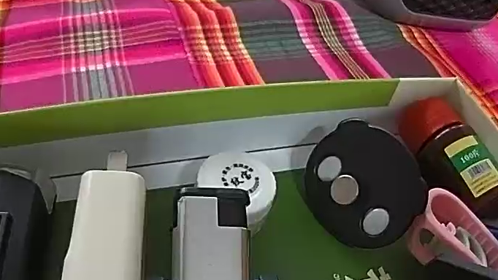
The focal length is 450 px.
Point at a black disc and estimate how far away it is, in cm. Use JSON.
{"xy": [361, 184], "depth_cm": 15.1}
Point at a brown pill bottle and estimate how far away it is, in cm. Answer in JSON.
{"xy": [457, 160], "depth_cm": 15.7}
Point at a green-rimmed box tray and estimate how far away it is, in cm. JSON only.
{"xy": [136, 113], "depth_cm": 14.9}
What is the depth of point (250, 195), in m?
0.144
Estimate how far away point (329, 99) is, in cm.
16.9
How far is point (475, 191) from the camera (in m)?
0.149
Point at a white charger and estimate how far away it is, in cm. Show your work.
Position in the image: (101, 254)
Edge pixels: (68, 248), (143, 257)
Size in the image = sqrt((143 - 68)^2 + (257 - 248)^2) = 76 px
Actual size: about 2.0 cm
Distance from the camera = focal length * actual size / size in the image = 450 * 2.0 / 76 = 11.8 cm
